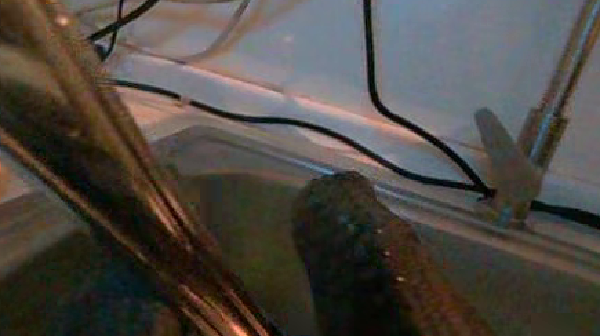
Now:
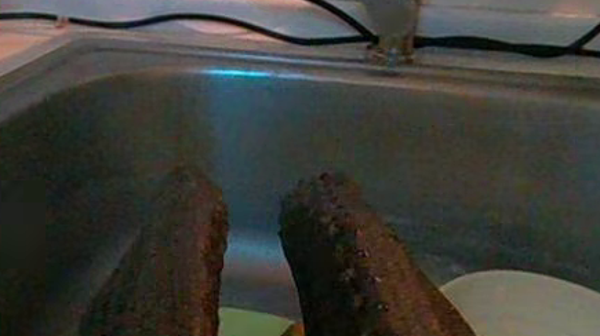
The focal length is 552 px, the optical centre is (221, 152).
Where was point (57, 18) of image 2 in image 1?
[179, 97]
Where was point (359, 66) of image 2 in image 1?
[465, 217]
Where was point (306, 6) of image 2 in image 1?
[423, 143]
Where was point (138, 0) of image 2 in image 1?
[260, 98]
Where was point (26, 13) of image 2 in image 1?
[153, 85]
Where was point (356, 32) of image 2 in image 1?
[470, 181]
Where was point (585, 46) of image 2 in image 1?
out of view
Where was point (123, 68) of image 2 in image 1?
[238, 166]
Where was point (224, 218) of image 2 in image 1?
on the gripper
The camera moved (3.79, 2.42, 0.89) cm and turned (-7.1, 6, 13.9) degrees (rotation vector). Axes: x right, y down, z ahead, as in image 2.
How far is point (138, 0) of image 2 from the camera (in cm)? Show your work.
In image 1: (260, 98)
Lens distortion: small
Corrected for the turn = (260, 98) rotated by (7.1, -6, -13.9) degrees = (180, 27)
Disparity in x = 180 - 138 = 42 px
Pixels from centre = 180 - 221 = -41 px
Depth = (focal length · move right - pixels from centre · move ahead) / disparity = (552 · 3.79 - (-41) · 0.89) / 42 = (2092.08 - (-36.49)) / 42 = 2128.57 / 42 = 50.7 cm
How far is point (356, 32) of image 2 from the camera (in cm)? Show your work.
In image 1: (470, 181)
Lens distortion: small
Corrected for the turn = (470, 181) rotated by (7.1, -6, -13.9) degrees = (397, 61)
Disparity in x = 397 - 356 = 41 px
Pixels from centre = 397 - 221 = 176 px
Depth = (focal length · move right - pixels from centre · move ahead) / disparity = (552 · 3.79 - 176 · 0.89) / 41 = (2092.08 - 156.64) / 41 = 1935.44 / 41 = 47.2 cm
